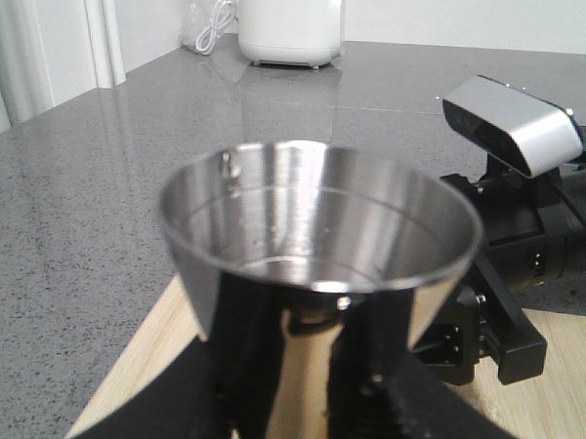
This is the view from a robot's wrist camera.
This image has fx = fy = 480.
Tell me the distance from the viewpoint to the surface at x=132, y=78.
about 822 mm

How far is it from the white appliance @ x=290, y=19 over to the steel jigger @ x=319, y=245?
about 857 mm

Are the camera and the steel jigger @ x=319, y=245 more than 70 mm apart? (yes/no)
yes

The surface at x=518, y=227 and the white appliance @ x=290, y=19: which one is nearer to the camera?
the surface at x=518, y=227

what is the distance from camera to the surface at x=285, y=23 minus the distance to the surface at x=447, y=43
about -311 mm

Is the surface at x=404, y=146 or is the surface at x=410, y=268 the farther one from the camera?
the surface at x=404, y=146

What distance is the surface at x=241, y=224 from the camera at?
about 96 mm

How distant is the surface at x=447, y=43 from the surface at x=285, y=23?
about 512 mm

